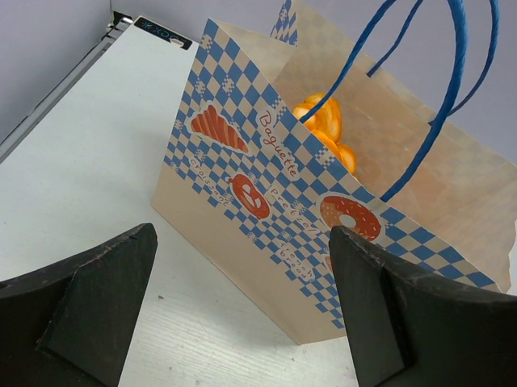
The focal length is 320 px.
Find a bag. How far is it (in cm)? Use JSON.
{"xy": [252, 189], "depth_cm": 29.4}
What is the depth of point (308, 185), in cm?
23.1
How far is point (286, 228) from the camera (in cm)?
29.6
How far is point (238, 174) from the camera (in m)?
0.30
